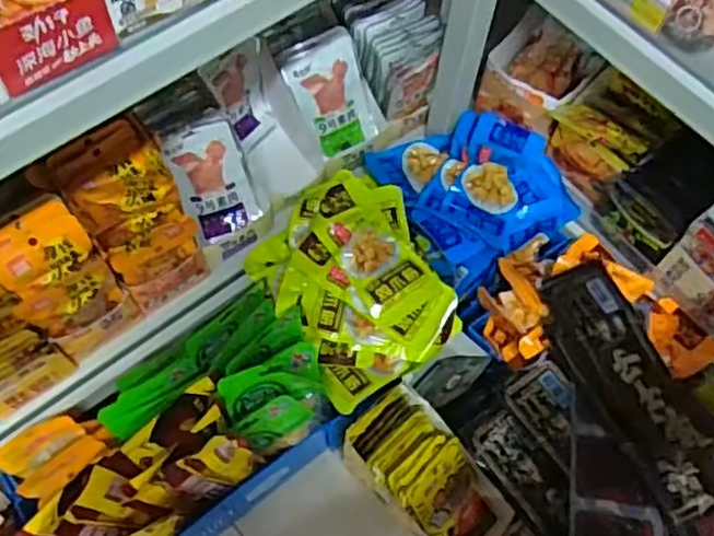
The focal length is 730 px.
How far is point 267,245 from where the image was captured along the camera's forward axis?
730 mm

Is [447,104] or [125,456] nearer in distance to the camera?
[125,456]

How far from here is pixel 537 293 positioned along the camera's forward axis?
0.722 m

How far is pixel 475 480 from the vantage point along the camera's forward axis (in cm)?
76.2

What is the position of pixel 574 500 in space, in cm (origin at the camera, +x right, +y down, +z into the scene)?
(19.2, 20.5, 64.3)

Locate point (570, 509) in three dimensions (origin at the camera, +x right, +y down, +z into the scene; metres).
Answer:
(0.188, 0.212, 0.641)

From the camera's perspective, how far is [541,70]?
76.5cm

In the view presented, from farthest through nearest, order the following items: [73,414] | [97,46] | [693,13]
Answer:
[73,414] > [693,13] > [97,46]

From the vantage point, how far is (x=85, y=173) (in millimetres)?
607

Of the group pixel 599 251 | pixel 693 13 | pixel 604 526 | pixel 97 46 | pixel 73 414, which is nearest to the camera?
pixel 97 46

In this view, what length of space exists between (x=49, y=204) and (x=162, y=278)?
0.131 metres

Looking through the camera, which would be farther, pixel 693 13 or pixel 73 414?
pixel 73 414

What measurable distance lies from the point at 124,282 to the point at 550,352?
15.95 inches

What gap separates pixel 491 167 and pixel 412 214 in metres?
0.094

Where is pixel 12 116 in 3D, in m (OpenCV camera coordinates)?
(-0.189, -0.083, 0.399)

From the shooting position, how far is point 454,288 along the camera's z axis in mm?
733

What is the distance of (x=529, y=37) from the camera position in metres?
0.778

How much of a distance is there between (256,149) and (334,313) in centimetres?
21.4

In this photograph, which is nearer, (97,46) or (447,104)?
(97,46)

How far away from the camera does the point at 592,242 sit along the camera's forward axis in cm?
76.9

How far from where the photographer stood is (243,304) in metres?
0.700

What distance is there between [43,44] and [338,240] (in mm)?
369

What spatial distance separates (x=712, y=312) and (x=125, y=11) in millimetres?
604
